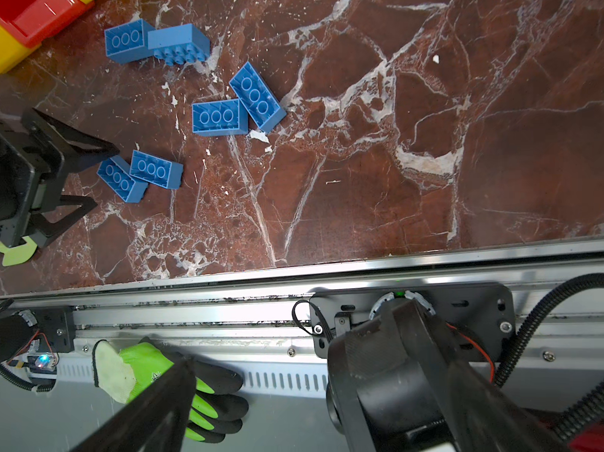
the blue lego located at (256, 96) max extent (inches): 3
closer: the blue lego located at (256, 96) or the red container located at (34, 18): blue lego
